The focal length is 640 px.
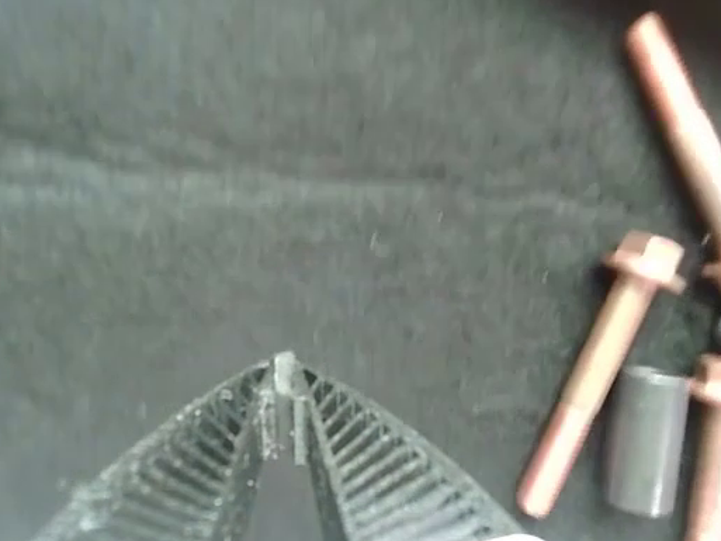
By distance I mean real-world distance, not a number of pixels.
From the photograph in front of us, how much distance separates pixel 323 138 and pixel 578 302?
71 mm

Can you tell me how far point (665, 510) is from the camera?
0.14m

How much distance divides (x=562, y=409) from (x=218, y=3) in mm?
117

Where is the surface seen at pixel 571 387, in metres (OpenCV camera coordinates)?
(0.048, 0.027, 0.147)

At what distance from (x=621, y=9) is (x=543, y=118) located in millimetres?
30

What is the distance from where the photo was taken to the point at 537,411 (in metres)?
0.15

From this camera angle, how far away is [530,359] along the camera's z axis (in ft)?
0.49

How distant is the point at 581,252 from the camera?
15.1 cm

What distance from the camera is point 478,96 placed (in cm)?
14.6

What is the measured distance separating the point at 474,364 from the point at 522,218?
0.117 ft

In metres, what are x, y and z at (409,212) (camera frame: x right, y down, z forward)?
(0.011, -0.013, 0.145)

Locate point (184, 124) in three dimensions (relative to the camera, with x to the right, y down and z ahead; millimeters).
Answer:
(-38, -31, 137)

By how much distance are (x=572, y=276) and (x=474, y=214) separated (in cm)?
2.8

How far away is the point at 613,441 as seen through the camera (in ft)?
0.49

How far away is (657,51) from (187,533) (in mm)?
136

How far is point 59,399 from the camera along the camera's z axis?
0.448 ft

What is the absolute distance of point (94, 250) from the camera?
0.14 m

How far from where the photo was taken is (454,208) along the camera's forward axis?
146 mm
